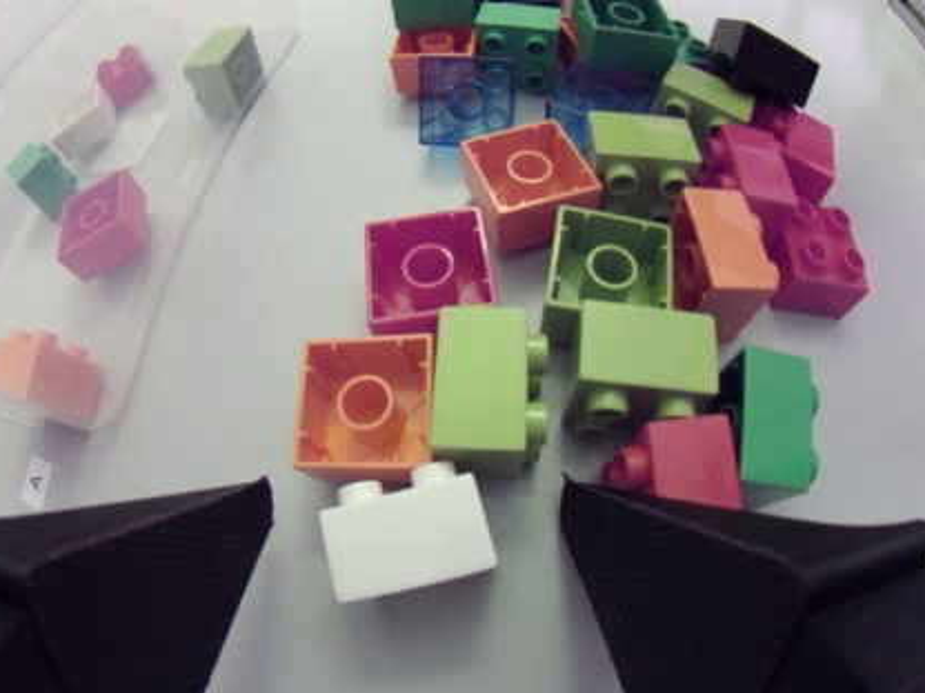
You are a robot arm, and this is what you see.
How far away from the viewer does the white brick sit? 0.092 metres.
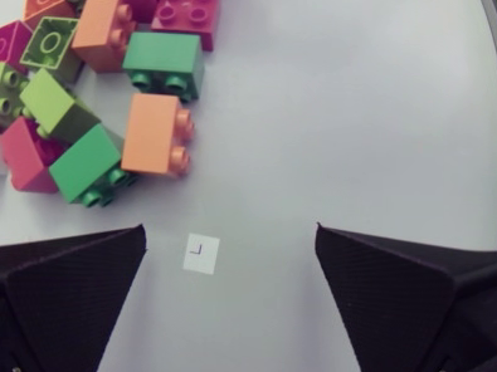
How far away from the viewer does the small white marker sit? 0.132 metres.
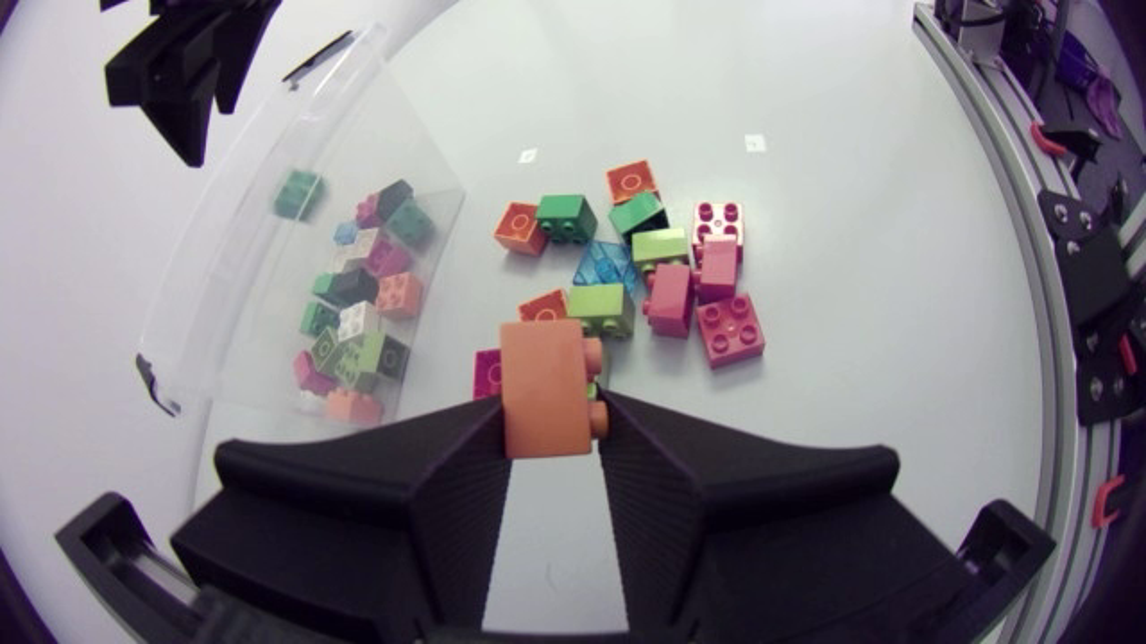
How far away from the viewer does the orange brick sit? 0.088 metres.
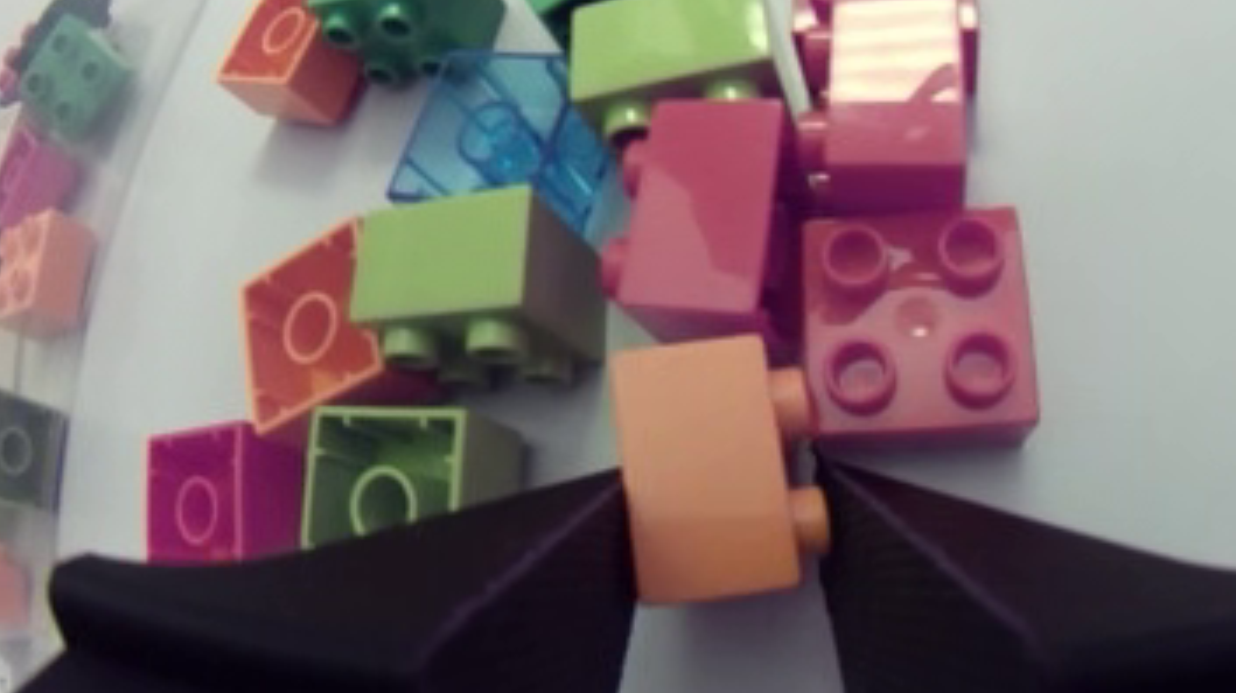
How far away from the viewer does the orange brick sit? 0.091 metres.
